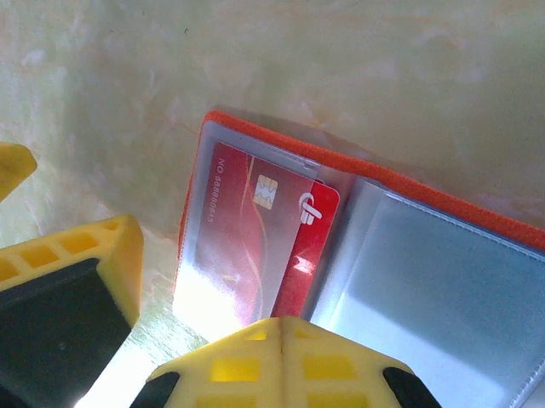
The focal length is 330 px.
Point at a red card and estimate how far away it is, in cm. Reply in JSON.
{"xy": [322, 203], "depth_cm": 11.3}
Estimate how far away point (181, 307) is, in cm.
17.0
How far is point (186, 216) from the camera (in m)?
0.154
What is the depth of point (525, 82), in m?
0.084
